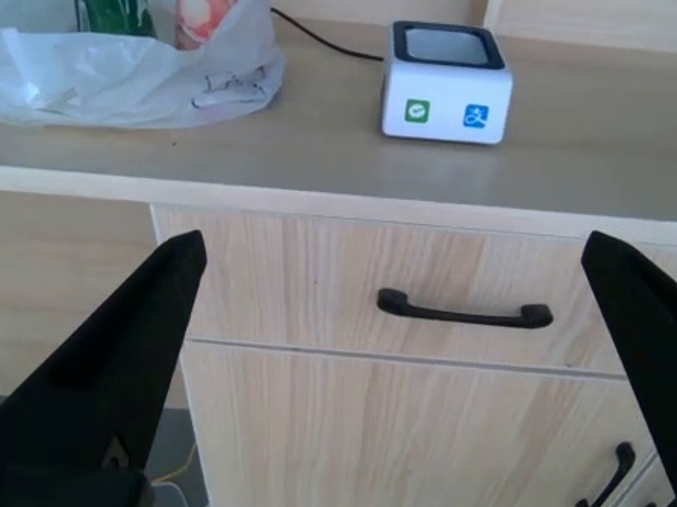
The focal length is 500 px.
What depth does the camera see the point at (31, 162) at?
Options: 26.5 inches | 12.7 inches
12.7 inches
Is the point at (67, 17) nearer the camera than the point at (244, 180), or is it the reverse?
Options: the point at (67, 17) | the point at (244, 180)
the point at (244, 180)
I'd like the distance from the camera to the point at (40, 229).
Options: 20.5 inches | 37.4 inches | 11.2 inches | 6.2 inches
37.4 inches
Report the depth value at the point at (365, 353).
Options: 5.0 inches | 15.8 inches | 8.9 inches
15.8 inches
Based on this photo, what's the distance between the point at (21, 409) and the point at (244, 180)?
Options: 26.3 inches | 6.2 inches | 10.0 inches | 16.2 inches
10.0 inches
